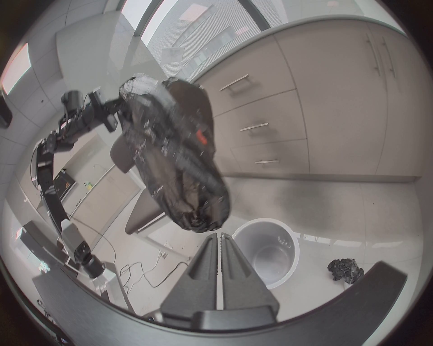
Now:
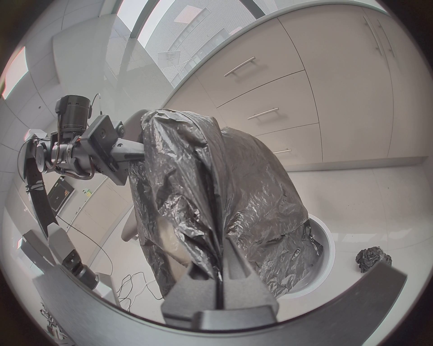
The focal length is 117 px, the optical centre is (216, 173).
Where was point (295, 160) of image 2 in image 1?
[282, 170]
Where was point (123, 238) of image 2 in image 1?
[126, 231]
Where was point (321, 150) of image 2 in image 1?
[308, 163]
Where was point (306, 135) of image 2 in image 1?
[294, 148]
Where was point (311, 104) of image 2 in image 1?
[300, 122]
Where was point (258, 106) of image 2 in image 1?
[250, 119]
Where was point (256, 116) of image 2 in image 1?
[248, 129]
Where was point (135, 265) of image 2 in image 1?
[133, 255]
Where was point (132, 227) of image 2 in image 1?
[136, 222]
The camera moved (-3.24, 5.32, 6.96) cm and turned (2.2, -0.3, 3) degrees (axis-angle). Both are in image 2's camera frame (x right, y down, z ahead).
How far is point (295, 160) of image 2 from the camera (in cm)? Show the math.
Match in image 1: (282, 170)
Lens distortion: too large to triangulate
Depth by eye ≈ 56.7 cm
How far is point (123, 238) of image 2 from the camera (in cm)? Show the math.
Match in image 1: (126, 231)
Lens distortion: too large to triangulate
Depth by eye ≈ 33.3 cm
